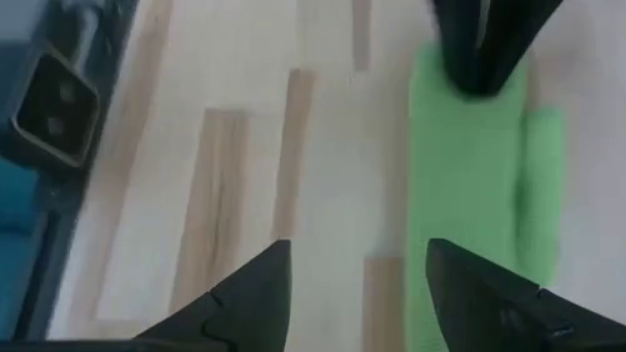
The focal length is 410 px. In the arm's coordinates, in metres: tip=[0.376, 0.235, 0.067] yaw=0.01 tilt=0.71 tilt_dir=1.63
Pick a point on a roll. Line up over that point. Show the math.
Roll: pixel (469, 219)
Where the gripper would land: (352, 285)
Error right in the image ≈ 0.053 m
Error up in the image ≈ 0.028 m
Image right, in the arm's axes = (cos(yaw), sin(yaw)) = (cos(0.01), sin(0.01)) = (1.000, 0.010)
Image up, in the arm's axes = (-sin(yaw), cos(yaw)) = (-0.010, 1.000)
Move = error right × image right + error up × image up = 0.053 × (1.000, 0.010) + 0.028 × (-0.010, 1.000) = (0.053, 0.029) m
New position = tip + move = (0.376, 0.235) + (0.053, 0.029) = (0.429, 0.264) m
Length of the move = √(0.053² + 0.029²) = 0.060 m
Lined up to begin with (within 0.02 m)? 0.060 ≥ 0.02, so no
